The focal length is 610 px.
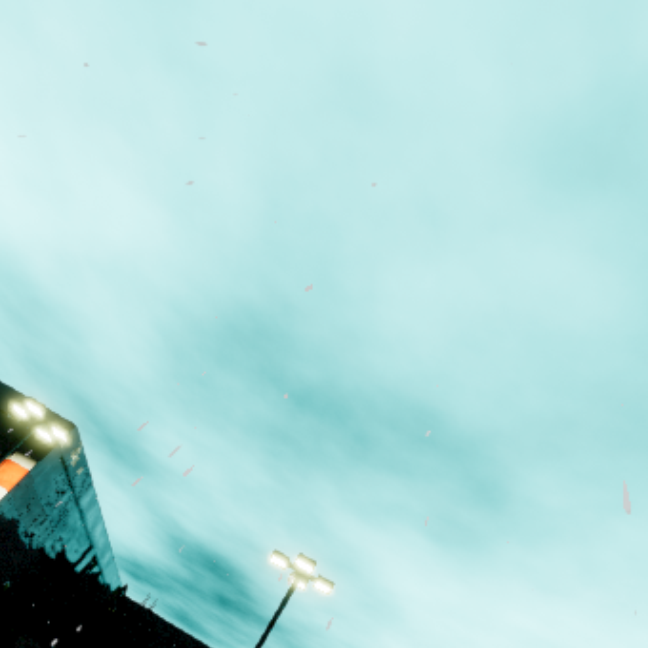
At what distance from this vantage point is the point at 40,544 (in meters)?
27.5

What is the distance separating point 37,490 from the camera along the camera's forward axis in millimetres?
25093

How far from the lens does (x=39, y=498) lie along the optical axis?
25.5 m

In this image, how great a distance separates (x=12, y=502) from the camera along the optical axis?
2341 cm

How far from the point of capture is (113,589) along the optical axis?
1515 inches

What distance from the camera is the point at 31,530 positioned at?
1030 inches

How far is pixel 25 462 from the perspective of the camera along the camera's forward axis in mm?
23697

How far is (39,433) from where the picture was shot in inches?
946
